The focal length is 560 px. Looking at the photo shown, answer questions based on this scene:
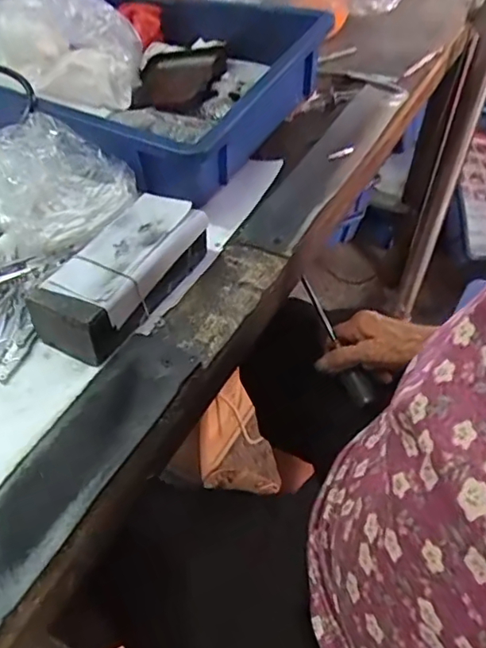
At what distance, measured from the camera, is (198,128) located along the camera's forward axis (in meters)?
0.599

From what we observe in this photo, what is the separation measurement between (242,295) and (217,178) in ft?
0.436

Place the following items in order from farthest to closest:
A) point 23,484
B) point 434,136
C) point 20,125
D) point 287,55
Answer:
point 434,136 → point 287,55 → point 20,125 → point 23,484

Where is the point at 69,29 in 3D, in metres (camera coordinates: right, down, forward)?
(-0.180, -0.301, 0.582)

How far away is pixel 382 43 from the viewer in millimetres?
844

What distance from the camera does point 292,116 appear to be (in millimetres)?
649

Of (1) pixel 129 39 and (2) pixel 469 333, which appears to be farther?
(1) pixel 129 39

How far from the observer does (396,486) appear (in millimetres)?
259

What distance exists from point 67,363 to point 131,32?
1.309 feet

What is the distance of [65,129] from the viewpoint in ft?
1.705

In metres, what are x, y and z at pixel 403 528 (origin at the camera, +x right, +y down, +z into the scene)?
(0.070, 0.091, 0.249)

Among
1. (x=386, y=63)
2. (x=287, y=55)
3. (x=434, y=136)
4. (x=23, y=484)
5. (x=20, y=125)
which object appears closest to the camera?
(x=23, y=484)

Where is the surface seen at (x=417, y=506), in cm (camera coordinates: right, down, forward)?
(7.5, 8.0, 24.7)

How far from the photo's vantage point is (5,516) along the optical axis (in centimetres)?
30.4

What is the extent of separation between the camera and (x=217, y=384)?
17.34 inches

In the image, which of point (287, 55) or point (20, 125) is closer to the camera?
point (20, 125)

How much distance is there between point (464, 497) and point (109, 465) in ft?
0.664

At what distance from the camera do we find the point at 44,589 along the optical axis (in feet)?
0.965

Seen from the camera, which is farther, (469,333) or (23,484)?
(23,484)

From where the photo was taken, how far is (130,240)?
43.4cm

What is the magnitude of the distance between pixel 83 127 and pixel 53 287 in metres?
0.207

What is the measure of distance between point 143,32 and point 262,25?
180 millimetres

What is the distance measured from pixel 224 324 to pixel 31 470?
17.9 cm
